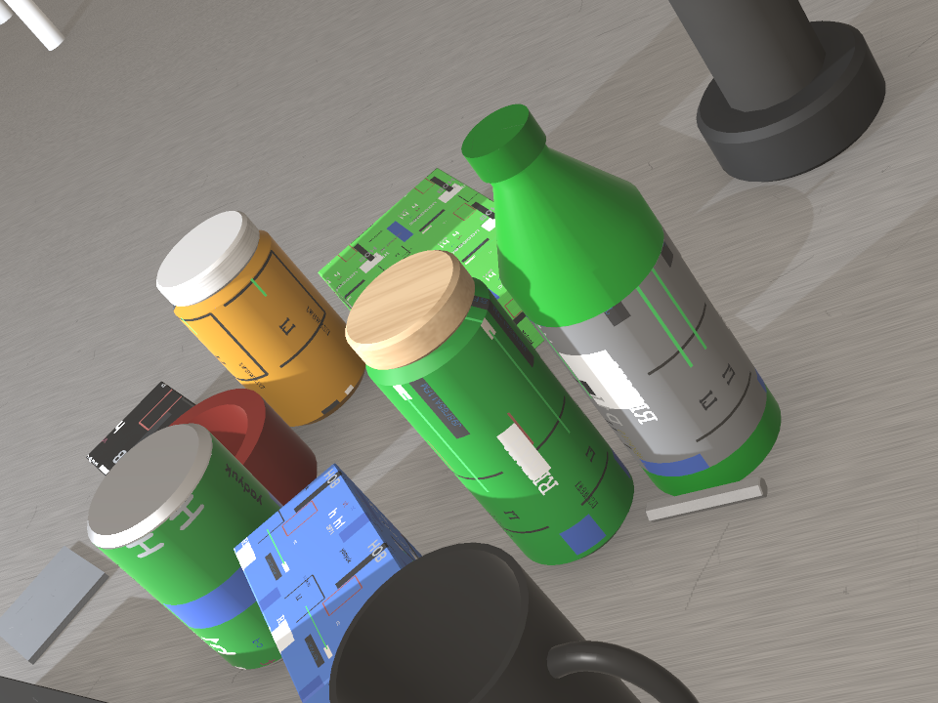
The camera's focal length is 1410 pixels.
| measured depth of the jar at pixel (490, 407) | 0.562 m. |
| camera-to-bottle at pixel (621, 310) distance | 0.544 m. |
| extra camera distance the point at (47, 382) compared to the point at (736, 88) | 0.376 m. |
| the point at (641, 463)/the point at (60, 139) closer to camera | The point at (641, 463). |
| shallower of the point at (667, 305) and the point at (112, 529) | The point at (667, 305). |
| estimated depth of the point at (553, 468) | 0.585 m. |
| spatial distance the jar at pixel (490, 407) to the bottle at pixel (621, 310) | 0.066 m. |
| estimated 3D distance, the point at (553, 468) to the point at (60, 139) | 1.129 m. |
